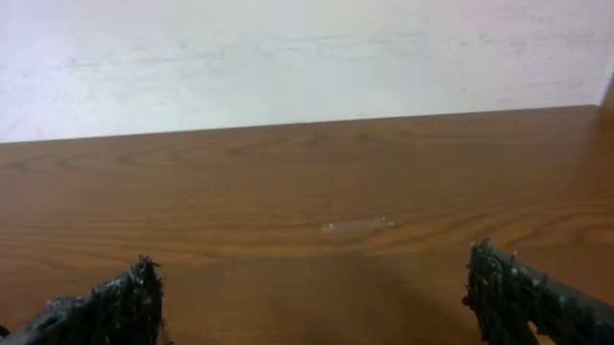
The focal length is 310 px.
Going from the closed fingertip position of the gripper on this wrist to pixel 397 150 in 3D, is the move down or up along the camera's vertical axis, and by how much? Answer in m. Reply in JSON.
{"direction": "up", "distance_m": 0.066}

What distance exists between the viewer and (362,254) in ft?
1.039

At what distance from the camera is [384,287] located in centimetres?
28.2

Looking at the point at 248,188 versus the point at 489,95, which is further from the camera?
the point at 489,95

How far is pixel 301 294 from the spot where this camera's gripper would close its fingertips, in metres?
0.203

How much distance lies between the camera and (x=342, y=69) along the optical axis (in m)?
0.561

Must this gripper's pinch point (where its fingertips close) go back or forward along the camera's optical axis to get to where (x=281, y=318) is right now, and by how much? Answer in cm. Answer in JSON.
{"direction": "forward", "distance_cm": 16.8}

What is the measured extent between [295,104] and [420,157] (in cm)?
25.1

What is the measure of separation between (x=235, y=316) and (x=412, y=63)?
497 mm

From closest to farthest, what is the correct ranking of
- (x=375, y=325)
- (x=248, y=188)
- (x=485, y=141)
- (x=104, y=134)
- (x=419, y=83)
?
(x=375, y=325)
(x=248, y=188)
(x=485, y=141)
(x=419, y=83)
(x=104, y=134)

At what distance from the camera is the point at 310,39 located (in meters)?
0.535

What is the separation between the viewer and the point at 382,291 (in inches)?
10.93

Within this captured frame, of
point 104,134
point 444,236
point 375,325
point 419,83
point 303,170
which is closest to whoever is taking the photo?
point 375,325

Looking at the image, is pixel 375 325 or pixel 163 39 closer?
pixel 375 325

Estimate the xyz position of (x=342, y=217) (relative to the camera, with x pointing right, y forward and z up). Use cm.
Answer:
(4.5, 36.8, -5.5)

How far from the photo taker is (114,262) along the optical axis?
1.091 feet

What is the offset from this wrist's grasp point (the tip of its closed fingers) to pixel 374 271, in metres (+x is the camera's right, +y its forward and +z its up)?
(0.068, 0.203, -0.062)

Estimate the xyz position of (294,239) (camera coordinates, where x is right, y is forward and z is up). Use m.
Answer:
(-0.011, 0.343, -0.075)

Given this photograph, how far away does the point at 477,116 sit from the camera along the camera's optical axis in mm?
586

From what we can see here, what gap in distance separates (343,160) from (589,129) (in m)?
0.417

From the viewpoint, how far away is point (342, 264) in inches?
12.16

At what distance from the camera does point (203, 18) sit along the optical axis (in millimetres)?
517

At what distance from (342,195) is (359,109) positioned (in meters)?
0.250

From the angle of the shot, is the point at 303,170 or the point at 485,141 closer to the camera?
the point at 303,170

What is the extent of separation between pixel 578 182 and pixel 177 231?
503mm

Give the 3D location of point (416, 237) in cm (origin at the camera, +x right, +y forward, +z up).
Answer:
(12.1, 33.2, -7.1)

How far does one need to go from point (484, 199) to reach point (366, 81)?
0.299 m
